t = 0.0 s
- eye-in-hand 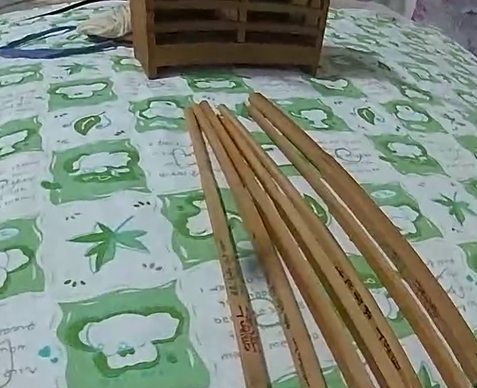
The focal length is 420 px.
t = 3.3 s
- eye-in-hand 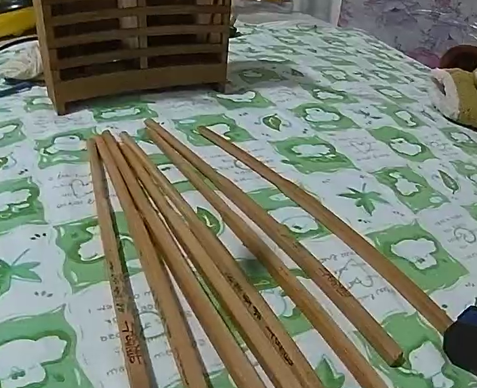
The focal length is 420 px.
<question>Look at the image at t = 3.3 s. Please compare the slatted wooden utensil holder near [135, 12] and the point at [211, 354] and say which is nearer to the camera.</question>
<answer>the point at [211, 354]</answer>
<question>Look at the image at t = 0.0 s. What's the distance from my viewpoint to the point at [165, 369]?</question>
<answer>119 mm</answer>
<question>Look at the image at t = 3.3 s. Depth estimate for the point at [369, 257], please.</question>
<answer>189 mm</answer>
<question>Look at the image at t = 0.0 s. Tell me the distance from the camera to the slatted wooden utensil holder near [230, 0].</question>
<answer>279 mm</answer>
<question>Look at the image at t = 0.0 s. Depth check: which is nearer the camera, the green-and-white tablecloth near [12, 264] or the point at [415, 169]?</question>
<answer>the green-and-white tablecloth near [12, 264]</answer>
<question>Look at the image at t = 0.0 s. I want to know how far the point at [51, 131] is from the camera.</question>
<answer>218 mm</answer>
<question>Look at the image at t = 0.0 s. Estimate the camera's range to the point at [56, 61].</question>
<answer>304 mm</answer>
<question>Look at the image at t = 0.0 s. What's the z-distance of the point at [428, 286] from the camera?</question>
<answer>163 mm</answer>
